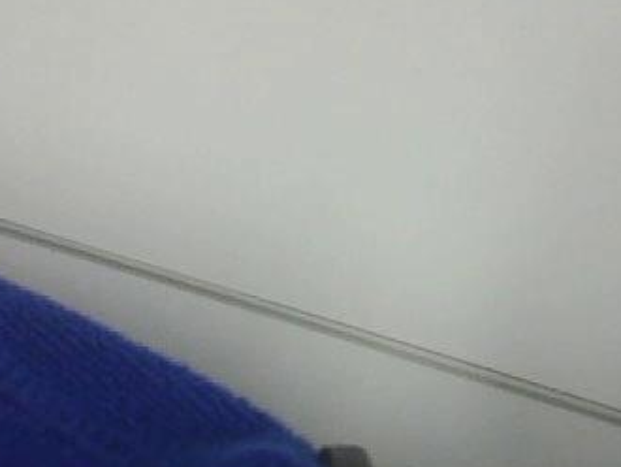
(1) Which is the far one, pixel <234, 31> or pixel <505, 364>? Tell me briefly.
Solution: In this photo, of pixel <234, 31> and pixel <505, 364>, the more distant one is pixel <234, 31>.
(2) Depth of pixel <488, 80> from the viewer, in centimetres? Tell me briefly.
Solution: Measured from the camera, pixel <488, 80> is 20.8cm away.
(3) What is the distance between the camera and pixel <413, 230>, in centimetres? Tell me briefly.
Solution: Looking through the camera, pixel <413, 230> is about 19.7cm away.
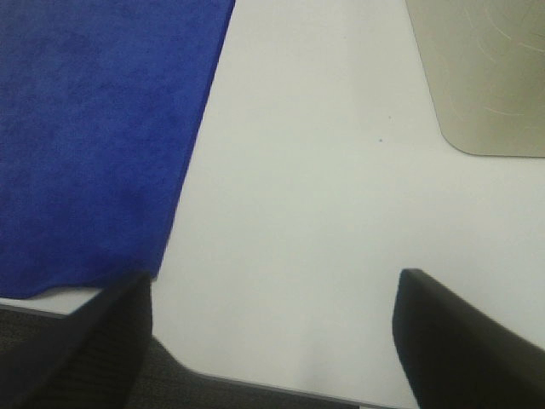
(4) Which is the far one, pixel <355, 74> or pixel <94, 206>? Tell me briefly.
Solution: In this photo, of pixel <355, 74> and pixel <94, 206>, the more distant one is pixel <355, 74>.
(5) Depth of pixel <135, 355> from the viewer, in centimetres? Tell me briefly.
Solution: Measured from the camera, pixel <135, 355> is 10.7cm away.
(6) What is the distance between the camera and pixel <490, 166>, in centimetres? Tell me briefly.
Solution: Looking through the camera, pixel <490, 166> is about 40.2cm away.
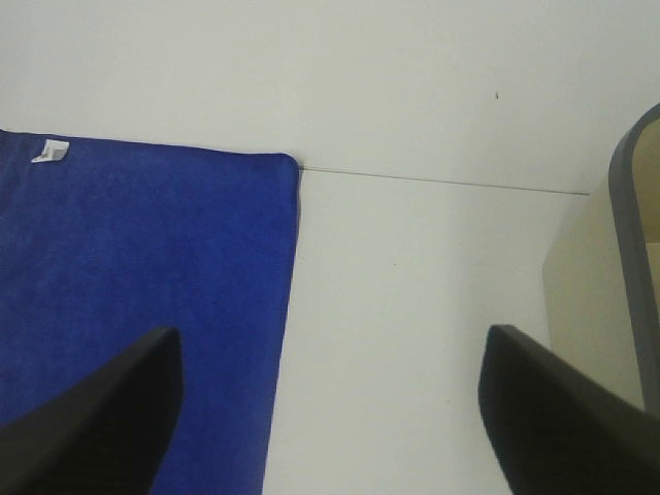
(7) Which is the far one, pixel <451, 84> or pixel <73, 465>? Tell me briefly.
Solution: In this photo, of pixel <451, 84> and pixel <73, 465>, the more distant one is pixel <451, 84>.
(8) Depth of pixel <579, 194> from the viewer, in centimetres? Tell me briefly.
Solution: Measured from the camera, pixel <579, 194> is 45.4cm away.
(9) What is the distance between the camera and pixel <23, 397>, in centimetres? Tell me briefly.
Solution: Looking through the camera, pixel <23, 397> is about 46.4cm away.
